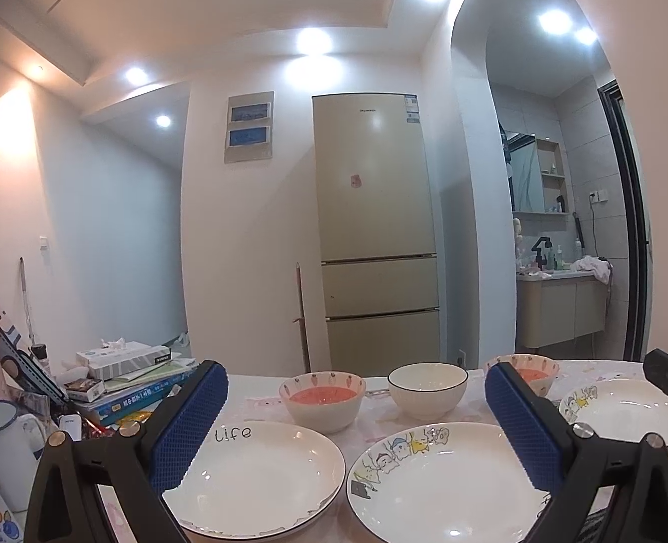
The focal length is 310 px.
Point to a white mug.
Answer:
(1, 440)

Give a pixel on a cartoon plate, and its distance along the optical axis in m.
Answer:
[441,485], 0.235 m

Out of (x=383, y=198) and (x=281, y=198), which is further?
(x=281, y=198)

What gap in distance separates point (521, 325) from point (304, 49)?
90.63 inches

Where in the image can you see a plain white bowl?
[428,389]

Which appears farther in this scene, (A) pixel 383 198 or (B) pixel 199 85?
(B) pixel 199 85

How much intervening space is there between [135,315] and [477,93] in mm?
3611

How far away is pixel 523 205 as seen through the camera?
1.852m

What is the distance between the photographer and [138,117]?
2.151m

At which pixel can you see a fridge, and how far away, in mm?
(376,261), 1335 mm

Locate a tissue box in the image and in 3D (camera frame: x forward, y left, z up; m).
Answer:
[124, 360], at (0.457, 0.394, -0.163)

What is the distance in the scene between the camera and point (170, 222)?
11.937 ft

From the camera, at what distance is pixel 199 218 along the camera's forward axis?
5.963 feet

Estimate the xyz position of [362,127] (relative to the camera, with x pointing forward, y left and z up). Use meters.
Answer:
(1.319, -0.124, 0.672)

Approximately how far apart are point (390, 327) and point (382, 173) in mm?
696

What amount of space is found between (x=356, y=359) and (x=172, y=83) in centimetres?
233.4

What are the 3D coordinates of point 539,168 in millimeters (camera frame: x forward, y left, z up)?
(1816, -1514, 776)

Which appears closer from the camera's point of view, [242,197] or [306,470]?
[306,470]

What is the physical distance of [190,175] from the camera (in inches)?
71.36

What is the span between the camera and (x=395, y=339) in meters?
1.342

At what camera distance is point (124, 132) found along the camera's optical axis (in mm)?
2369

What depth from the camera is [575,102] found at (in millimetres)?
1583
